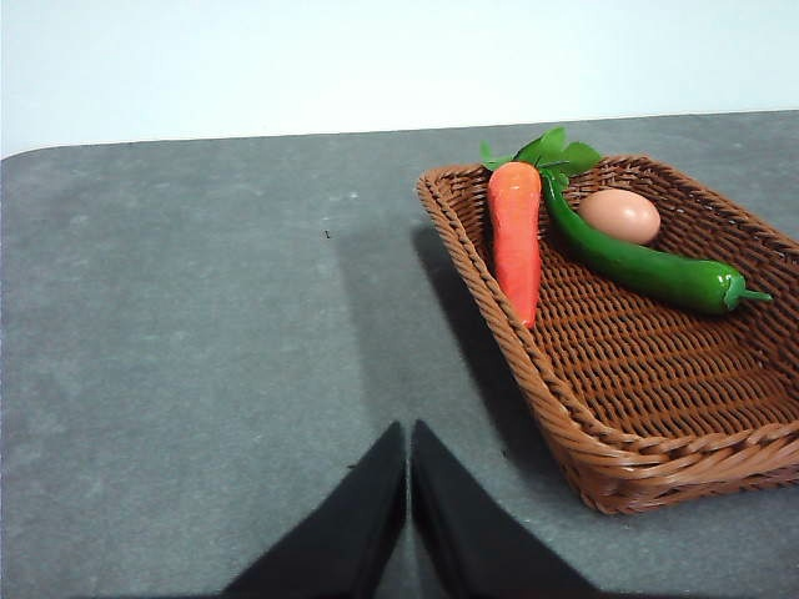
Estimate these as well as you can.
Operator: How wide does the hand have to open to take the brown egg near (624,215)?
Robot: The estimated width of the brown egg near (624,215) is 5.4 cm.
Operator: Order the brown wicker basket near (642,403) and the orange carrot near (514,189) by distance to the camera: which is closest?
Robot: Of the brown wicker basket near (642,403) and the orange carrot near (514,189), the lower depth value goes to the brown wicker basket.
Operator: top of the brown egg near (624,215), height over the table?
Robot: The top of the brown egg near (624,215) is 5.2 cm above the table.
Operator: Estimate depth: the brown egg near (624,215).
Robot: The depth of the brown egg near (624,215) is 40.2 cm.
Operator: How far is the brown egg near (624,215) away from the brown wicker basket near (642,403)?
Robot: In the real scene, the brown egg near (624,215) and the brown wicker basket near (642,403) are separated by 16.2 cm, point to point.
